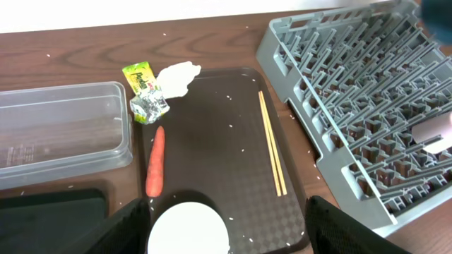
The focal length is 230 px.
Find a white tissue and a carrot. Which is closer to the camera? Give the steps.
White tissue: at (176, 76), depth ≈ 50.1 cm
Carrot: at (154, 177), depth ≈ 39.7 cm
Compare the depths: 39.7 < 50.1
Closer: carrot
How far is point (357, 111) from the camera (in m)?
0.545
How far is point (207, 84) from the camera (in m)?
0.532
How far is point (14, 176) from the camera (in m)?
0.332
